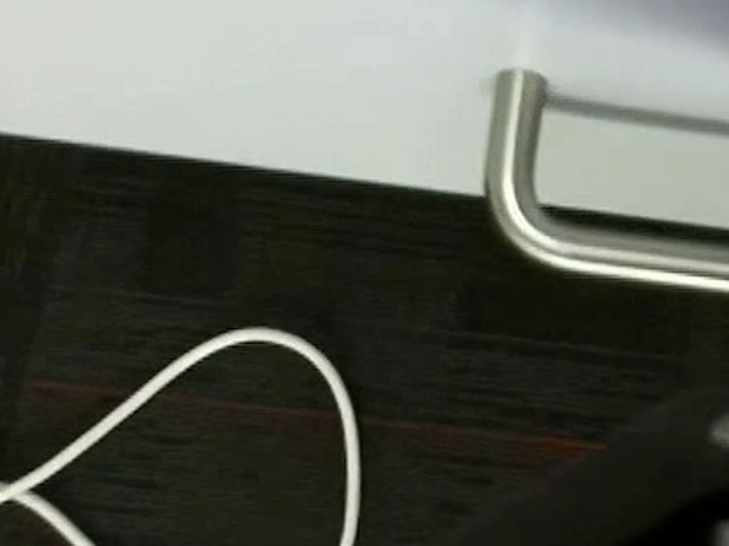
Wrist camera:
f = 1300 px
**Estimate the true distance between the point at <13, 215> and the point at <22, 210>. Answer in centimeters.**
0.6 centimeters

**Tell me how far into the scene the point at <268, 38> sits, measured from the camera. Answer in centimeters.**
20.1 centimeters

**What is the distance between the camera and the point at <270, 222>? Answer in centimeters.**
92.1 centimeters

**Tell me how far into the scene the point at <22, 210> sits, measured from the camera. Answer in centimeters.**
94.3 centimeters

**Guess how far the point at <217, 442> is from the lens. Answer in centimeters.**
89.6 centimeters

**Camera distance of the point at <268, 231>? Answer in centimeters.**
92.0 centimeters

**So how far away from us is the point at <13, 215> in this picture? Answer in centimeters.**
94.3 centimeters

